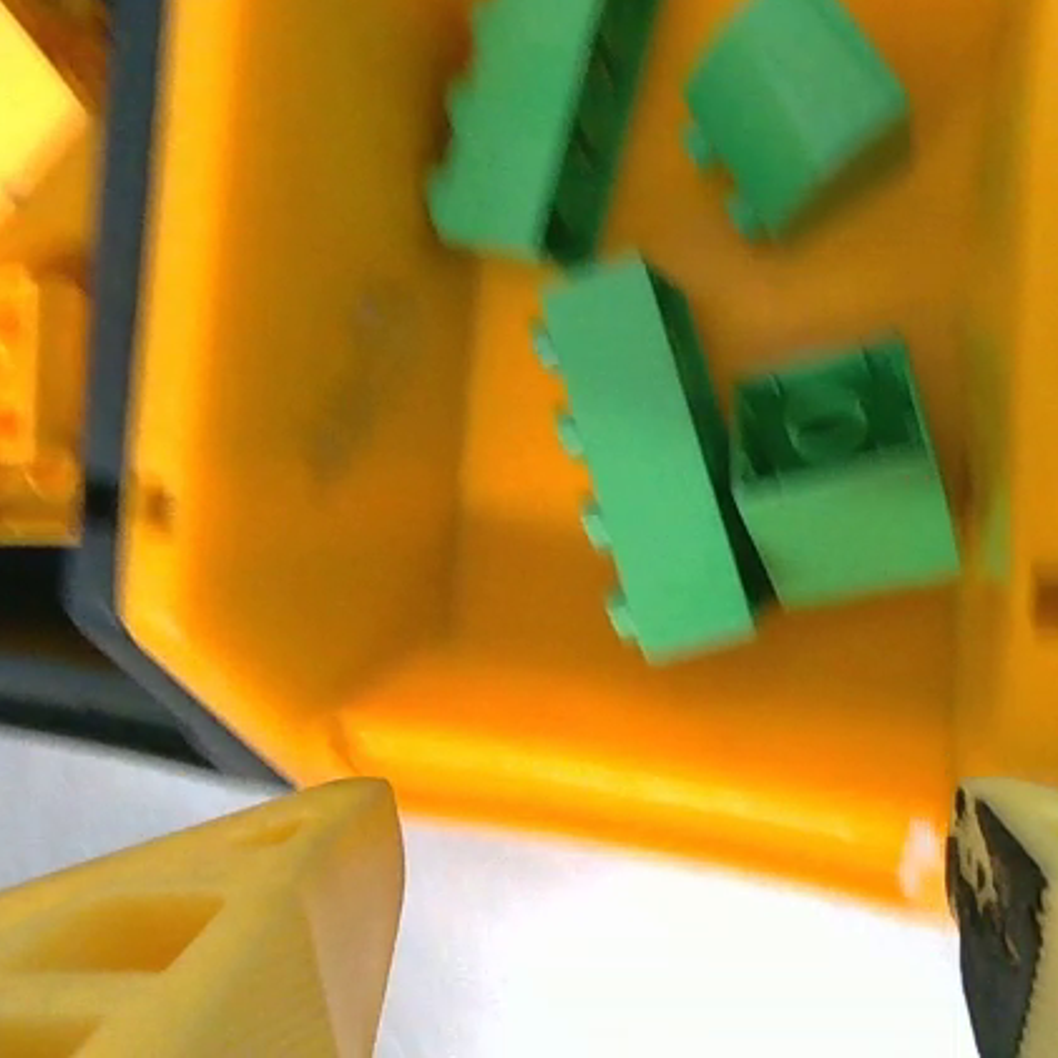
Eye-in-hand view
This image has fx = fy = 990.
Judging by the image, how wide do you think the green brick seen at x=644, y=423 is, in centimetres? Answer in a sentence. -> A gripper closing on the green brick seen at x=644, y=423 needs an opening of about 2.5 cm.
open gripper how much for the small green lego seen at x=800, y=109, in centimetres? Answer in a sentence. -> The span of the small green lego seen at x=800, y=109 from edge to edge is 3.7 cm.
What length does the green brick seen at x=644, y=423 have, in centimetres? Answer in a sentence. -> Along its longest axis, the green brick seen at x=644, y=423 measures 6.4 cm.
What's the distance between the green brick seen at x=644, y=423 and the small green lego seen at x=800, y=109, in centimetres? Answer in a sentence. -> The actual distance between the green brick seen at x=644, y=423 and the small green lego seen at x=800, y=109 is close to 5.7 cm.
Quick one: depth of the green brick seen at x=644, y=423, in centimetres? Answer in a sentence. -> Relative to the camera, the green brick seen at x=644, y=423 sits at a depth of 16.1 cm.
